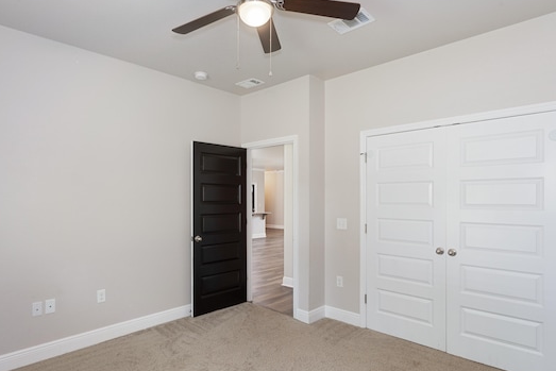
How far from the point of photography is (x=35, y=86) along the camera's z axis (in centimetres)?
289

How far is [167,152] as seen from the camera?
151 inches

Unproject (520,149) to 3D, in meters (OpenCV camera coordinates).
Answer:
(1.95, -0.29, 2.77)

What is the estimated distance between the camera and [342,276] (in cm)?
385

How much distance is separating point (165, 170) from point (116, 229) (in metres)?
0.84

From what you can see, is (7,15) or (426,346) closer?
(7,15)

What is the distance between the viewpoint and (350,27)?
9.24 feet

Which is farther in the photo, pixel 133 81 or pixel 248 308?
pixel 248 308

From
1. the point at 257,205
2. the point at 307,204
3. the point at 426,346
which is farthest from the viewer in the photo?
the point at 257,205

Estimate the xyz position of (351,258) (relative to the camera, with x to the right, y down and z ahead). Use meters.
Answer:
(0.83, 0.84, 3.79)

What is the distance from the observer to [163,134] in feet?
12.5

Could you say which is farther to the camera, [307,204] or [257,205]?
[257,205]

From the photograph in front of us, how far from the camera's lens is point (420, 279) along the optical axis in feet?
10.8

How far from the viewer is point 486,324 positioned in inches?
113

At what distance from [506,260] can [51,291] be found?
13.0 ft

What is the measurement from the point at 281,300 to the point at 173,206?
6.50 ft

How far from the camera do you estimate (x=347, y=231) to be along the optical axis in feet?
12.6

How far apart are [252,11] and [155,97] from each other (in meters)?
2.29

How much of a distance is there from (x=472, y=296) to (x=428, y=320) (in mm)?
481

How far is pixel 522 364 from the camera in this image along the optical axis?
2.70 meters

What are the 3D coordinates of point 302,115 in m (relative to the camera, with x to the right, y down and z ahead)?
(0.28, -0.81, 3.93)

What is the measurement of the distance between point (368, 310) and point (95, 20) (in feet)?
12.3

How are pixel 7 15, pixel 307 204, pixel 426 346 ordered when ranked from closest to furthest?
1. pixel 7 15
2. pixel 426 346
3. pixel 307 204
